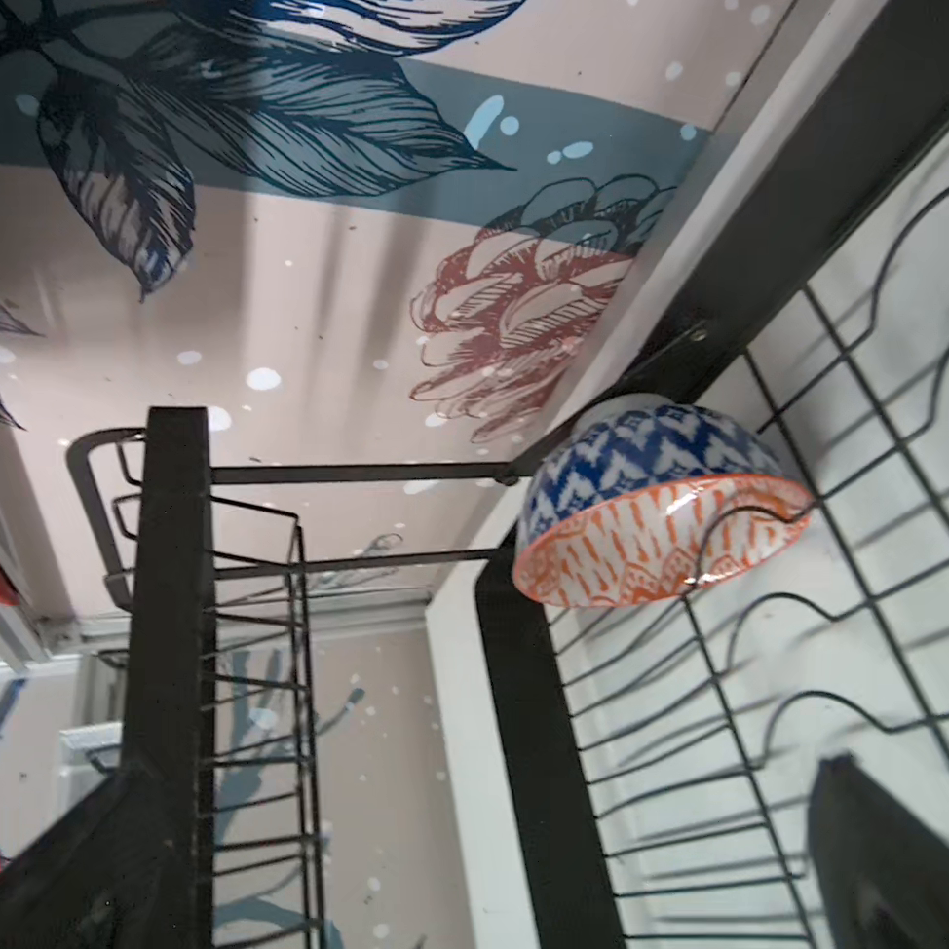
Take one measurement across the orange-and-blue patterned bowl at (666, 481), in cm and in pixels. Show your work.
True span ≈ 10.9 cm
Opposite edges: (525, 501), (812, 501)
Span in pixels = 812 − 525 = 287 px
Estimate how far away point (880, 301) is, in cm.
23.0
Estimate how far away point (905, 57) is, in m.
0.19
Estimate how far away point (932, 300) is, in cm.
21.4
